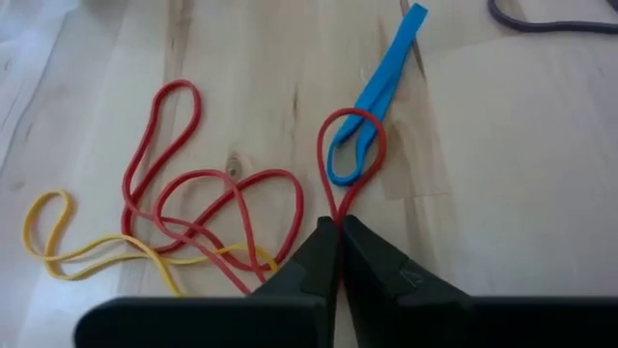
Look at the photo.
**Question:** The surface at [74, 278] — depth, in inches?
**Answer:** Somewhere near 5.2 inches.

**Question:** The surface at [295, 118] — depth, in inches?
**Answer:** Somewhere near 5.4 inches.

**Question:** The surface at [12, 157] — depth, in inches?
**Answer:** Somewhere near 6.9 inches.

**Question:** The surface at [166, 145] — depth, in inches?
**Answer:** Somewhere near 5.9 inches.

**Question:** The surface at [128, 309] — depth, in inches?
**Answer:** Somewhere near 1.4 inches.

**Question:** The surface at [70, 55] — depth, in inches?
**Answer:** Somewhere near 7.9 inches.

